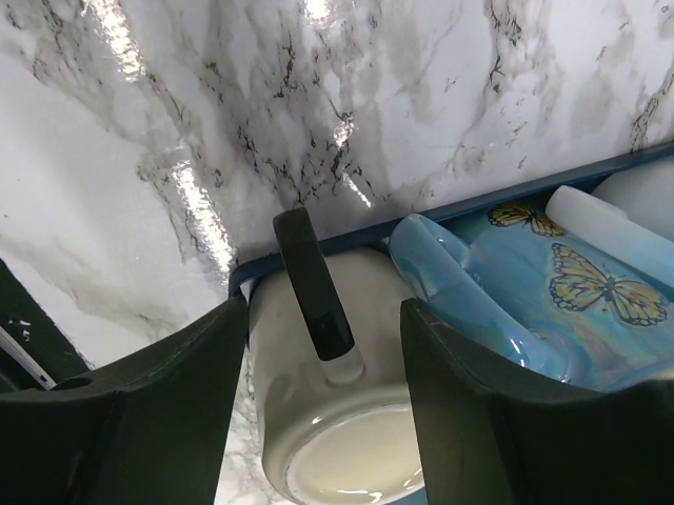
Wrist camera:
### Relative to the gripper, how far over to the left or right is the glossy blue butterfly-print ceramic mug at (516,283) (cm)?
Right: 7.5 centimeters

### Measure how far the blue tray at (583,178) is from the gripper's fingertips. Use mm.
Approx. 145 millimeters

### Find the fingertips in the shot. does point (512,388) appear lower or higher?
Lower

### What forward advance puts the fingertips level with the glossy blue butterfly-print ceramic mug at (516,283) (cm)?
Approx. 1.3 centimeters

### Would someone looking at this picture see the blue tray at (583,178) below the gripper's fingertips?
No

